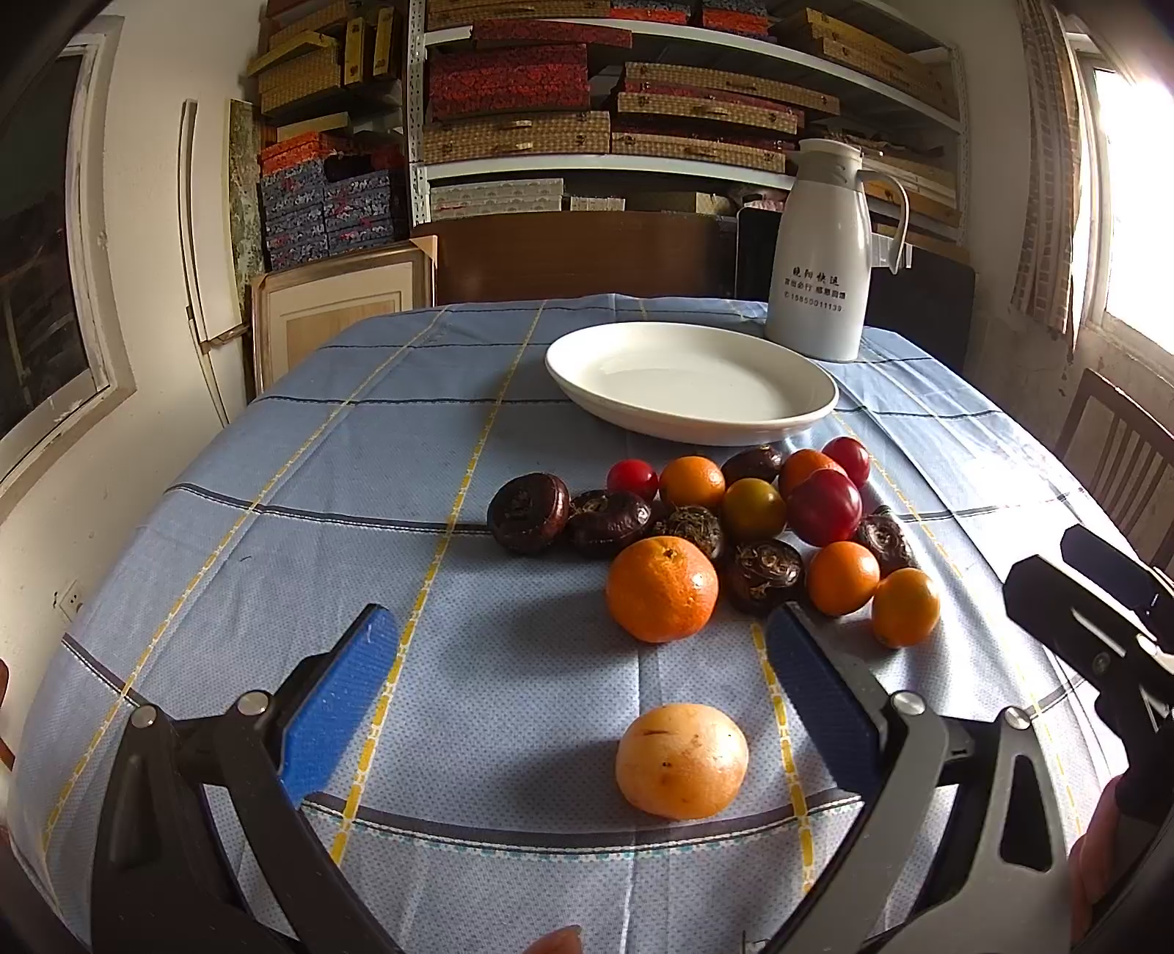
A grasp on the bright orange seen at (662, 584) requires a jaw opening of about 0.046 meters.
When the bright orange seen at (662, 584) and the pale yellow fruit are compared by distance to the camera, the closer is the pale yellow fruit.
